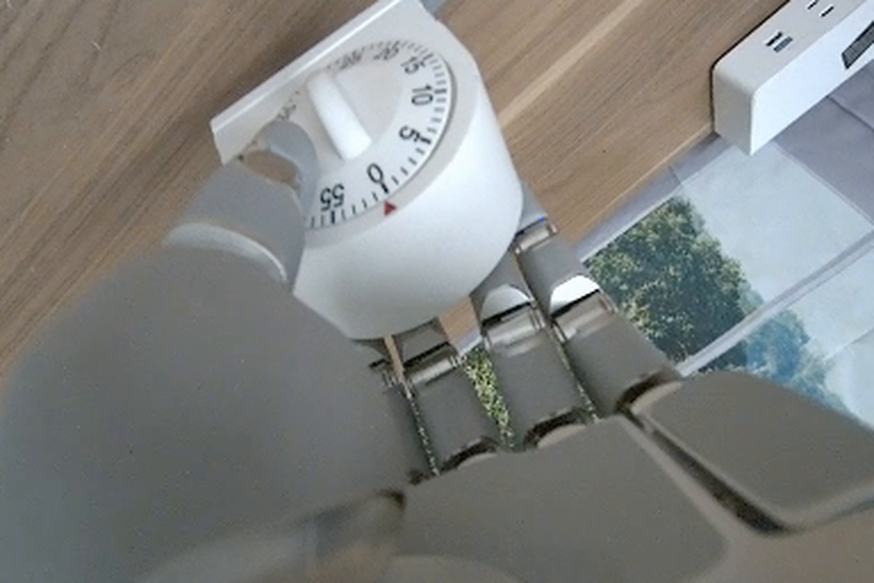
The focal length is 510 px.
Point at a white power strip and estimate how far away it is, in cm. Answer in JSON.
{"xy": [840, 21], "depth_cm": 36.7}
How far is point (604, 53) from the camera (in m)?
0.354
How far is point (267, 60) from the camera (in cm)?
26.7
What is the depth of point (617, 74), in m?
0.372
